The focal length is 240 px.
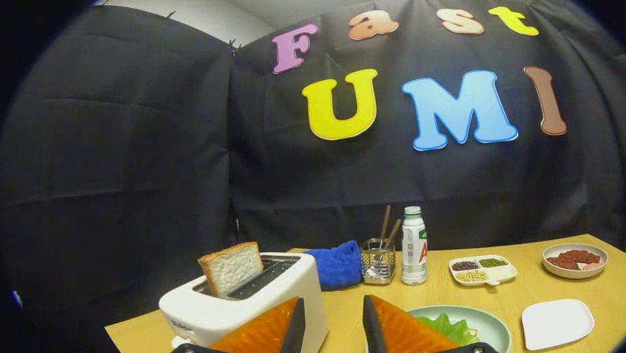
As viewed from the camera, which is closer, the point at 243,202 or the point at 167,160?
the point at 167,160

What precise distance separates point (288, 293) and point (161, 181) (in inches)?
33.60

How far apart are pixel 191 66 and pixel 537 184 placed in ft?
5.121

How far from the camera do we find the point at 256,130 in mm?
1064

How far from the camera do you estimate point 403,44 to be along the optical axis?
2.439ft

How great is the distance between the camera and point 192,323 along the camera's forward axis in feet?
0.469

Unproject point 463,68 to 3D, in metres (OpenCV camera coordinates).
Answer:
(0.503, -0.461, 0.620)

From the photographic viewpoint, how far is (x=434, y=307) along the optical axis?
30.6cm

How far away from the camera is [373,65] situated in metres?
0.813

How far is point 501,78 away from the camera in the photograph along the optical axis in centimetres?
54.4

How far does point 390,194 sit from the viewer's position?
75.3cm

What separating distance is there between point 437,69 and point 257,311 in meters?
0.907

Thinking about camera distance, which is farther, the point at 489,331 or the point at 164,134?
the point at 164,134

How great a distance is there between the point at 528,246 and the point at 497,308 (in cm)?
41.8

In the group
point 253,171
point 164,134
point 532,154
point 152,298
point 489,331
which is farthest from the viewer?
point 253,171

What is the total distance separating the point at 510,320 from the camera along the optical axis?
212mm

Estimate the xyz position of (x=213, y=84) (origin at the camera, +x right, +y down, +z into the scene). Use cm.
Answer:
(-53.5, -57.3, 109.1)

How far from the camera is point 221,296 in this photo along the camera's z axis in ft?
0.656

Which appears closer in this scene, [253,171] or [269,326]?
[269,326]

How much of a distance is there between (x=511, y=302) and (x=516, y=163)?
50.1 cm

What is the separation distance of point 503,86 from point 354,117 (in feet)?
1.871

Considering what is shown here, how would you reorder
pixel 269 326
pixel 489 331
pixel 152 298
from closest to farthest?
pixel 269 326 < pixel 489 331 < pixel 152 298

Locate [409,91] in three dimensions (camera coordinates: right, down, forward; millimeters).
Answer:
(324, -356, 734)
